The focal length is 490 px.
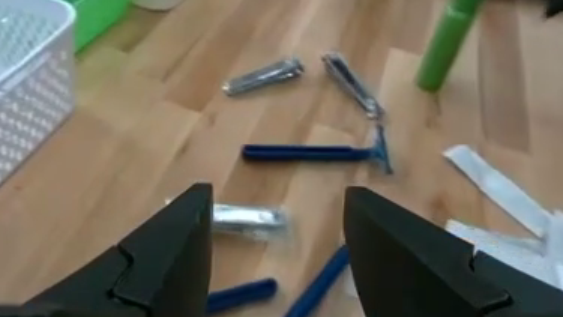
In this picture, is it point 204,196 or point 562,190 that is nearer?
point 204,196

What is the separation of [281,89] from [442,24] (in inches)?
5.82

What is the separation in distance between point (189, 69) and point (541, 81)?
1.124 feet

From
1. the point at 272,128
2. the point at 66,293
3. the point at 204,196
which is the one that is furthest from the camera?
the point at 272,128

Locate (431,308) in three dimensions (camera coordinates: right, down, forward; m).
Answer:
(0.021, 0.021, 0.073)

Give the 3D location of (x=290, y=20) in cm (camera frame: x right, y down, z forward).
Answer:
(0.9, -14.6, 50.8)

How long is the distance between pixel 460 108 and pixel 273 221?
0.731 feet

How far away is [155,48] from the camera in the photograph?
1.452 ft

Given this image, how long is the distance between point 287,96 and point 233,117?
5.6 cm

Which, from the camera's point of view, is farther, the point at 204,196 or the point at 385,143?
the point at 385,143

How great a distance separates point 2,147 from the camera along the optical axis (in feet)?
0.975

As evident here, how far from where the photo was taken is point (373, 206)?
0.314 ft

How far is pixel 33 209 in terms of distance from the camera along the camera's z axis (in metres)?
0.309

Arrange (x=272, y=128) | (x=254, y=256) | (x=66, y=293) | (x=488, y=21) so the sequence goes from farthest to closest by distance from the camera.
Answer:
(x=488, y=21) → (x=272, y=128) → (x=254, y=256) → (x=66, y=293)

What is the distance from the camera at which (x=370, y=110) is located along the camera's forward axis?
422 millimetres

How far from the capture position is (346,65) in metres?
0.446

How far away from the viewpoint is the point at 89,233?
0.999 feet

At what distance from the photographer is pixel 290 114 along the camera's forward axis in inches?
16.10

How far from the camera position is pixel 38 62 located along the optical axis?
0.962 feet

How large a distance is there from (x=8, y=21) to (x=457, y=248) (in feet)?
1.243

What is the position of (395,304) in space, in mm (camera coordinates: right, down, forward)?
(19, 24, 85)

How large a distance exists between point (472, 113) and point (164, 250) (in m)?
0.420

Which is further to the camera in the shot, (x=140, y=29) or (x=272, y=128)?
(x=140, y=29)
